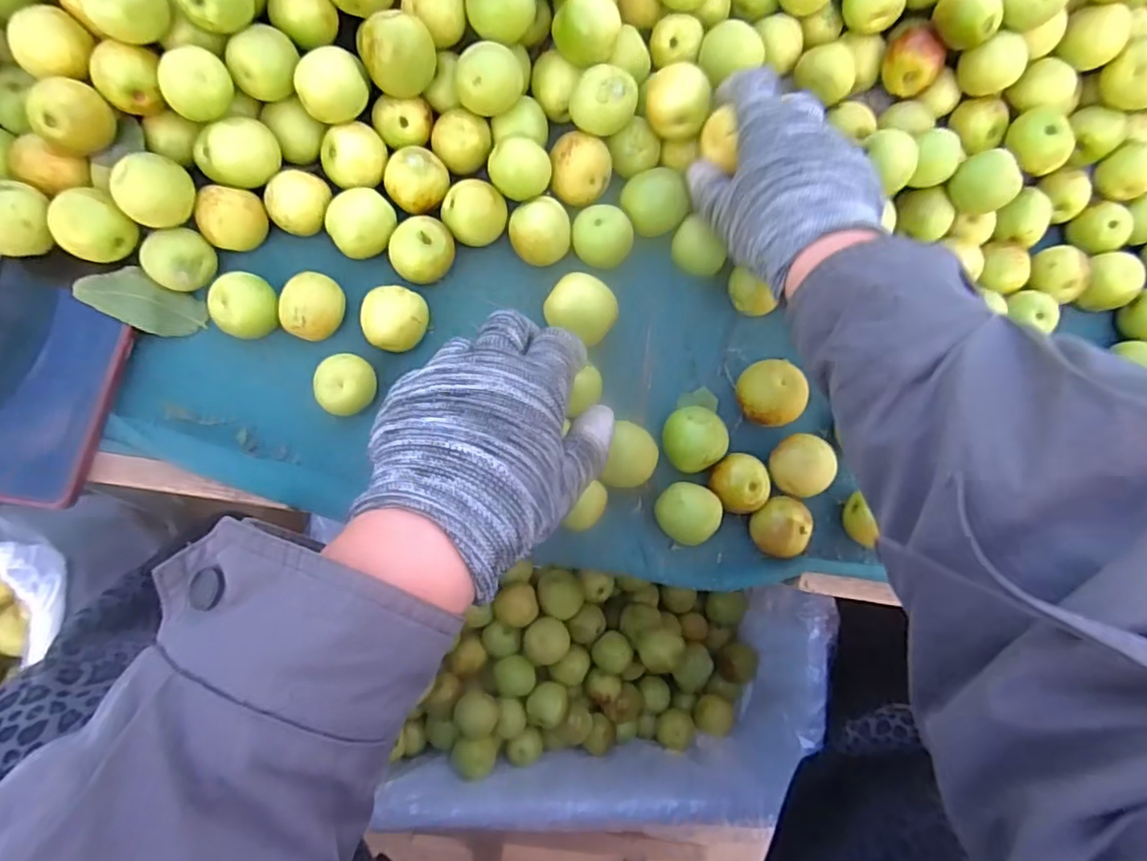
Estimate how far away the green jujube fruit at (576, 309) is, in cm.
38.0
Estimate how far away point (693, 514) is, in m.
0.37
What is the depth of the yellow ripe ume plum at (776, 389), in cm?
39.2
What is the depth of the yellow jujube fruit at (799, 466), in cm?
38.8
